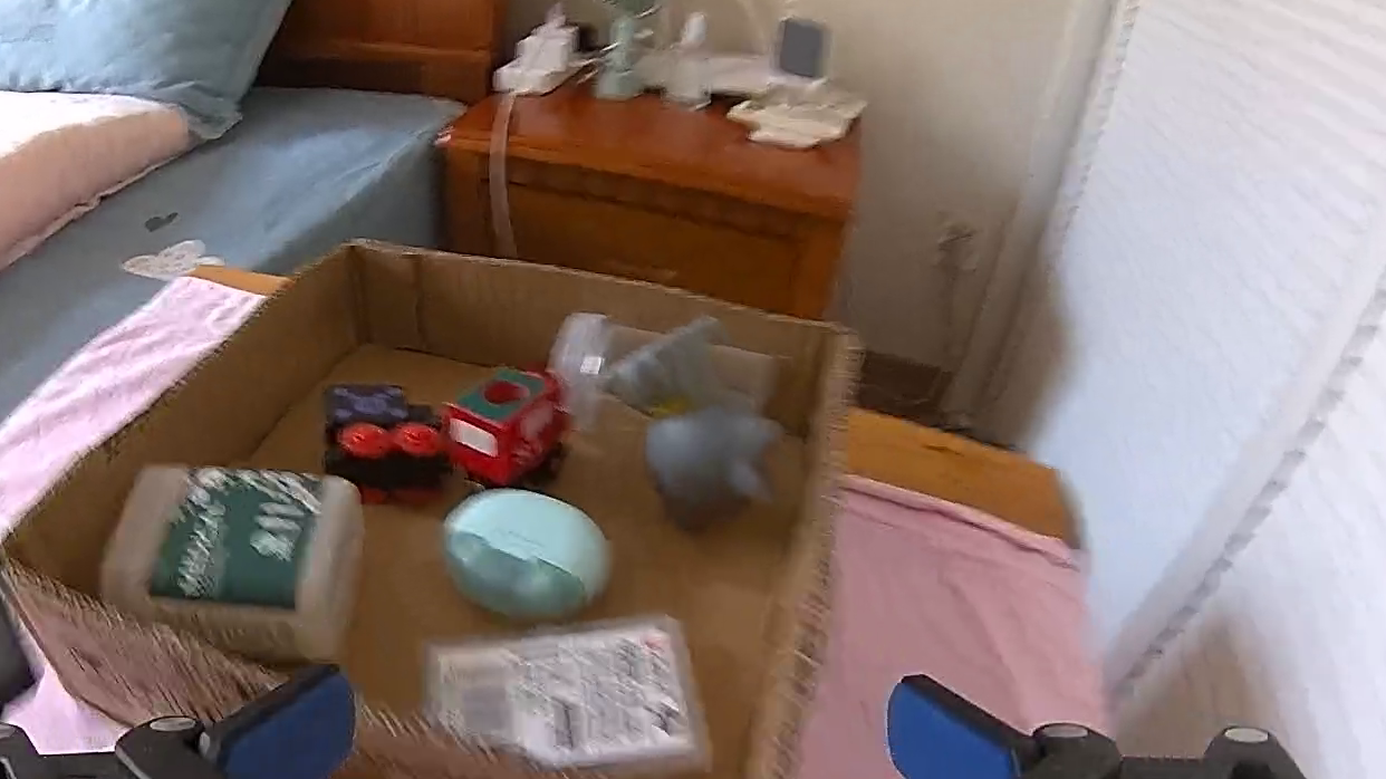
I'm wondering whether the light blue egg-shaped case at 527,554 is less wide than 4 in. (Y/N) Y
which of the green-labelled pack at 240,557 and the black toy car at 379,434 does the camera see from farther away the black toy car
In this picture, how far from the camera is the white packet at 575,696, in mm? 255 mm
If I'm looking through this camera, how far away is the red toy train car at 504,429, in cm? 30.1 cm
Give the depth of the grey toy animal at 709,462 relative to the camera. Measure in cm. 29.9 cm
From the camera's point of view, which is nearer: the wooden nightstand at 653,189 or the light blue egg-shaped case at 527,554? the light blue egg-shaped case
